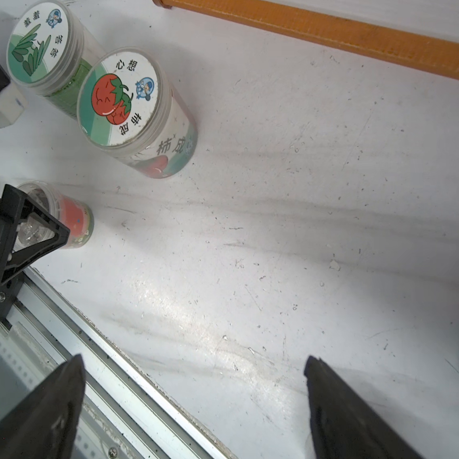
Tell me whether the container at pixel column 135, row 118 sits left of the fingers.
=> yes
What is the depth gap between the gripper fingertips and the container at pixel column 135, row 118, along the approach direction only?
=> roughly 16.0 cm
